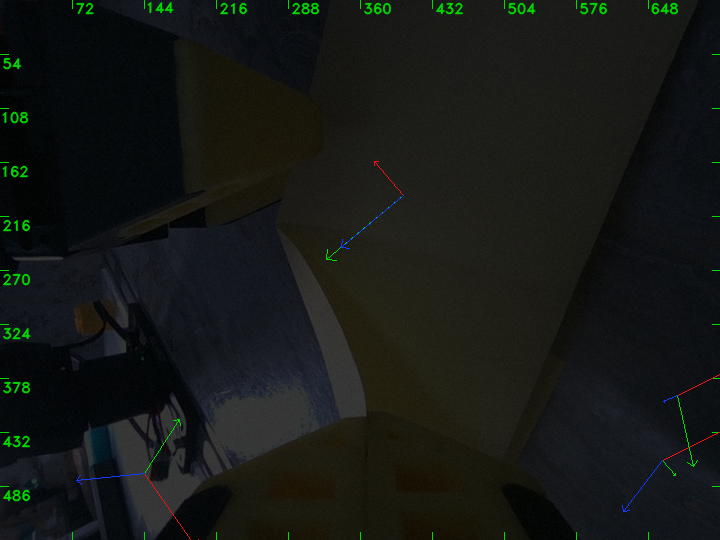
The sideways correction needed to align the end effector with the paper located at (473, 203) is 2.9cm to the right.
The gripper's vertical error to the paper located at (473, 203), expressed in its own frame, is 3.8cm up.
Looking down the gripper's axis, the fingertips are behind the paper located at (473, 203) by 4.6cm.
